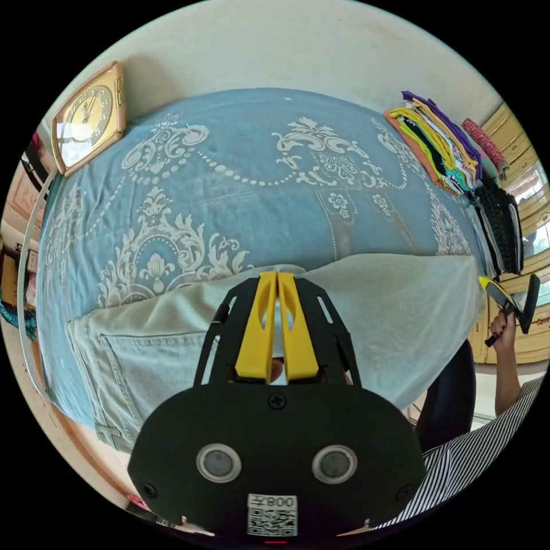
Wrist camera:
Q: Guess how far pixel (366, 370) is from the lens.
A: Roughly 21.8 centimetres from the viewpoint.
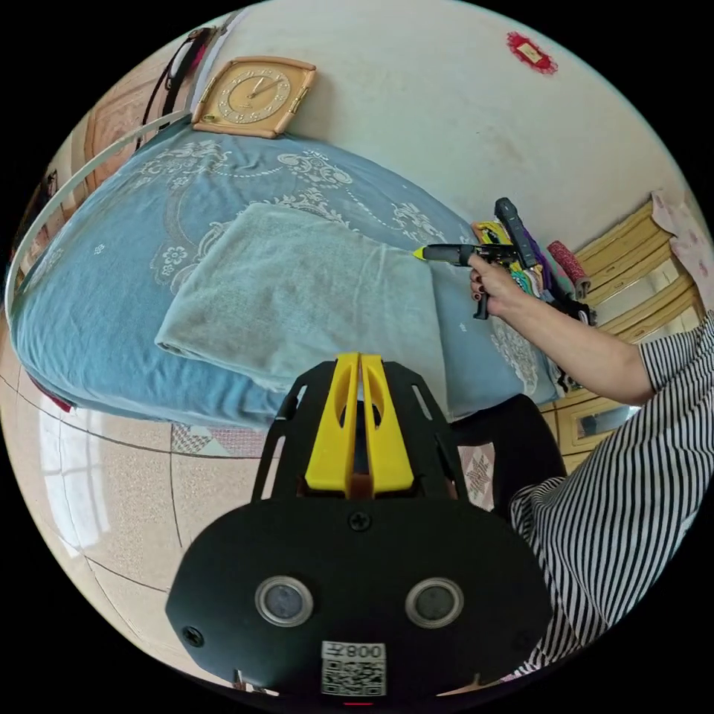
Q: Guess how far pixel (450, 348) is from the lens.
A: Roughly 46.8 centimetres from the viewpoint.
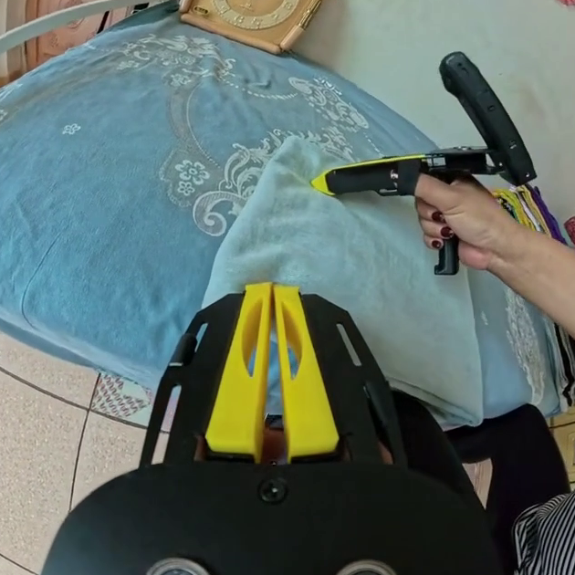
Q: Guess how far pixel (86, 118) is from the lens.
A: Roughly 25.5 centimetres from the viewpoint.
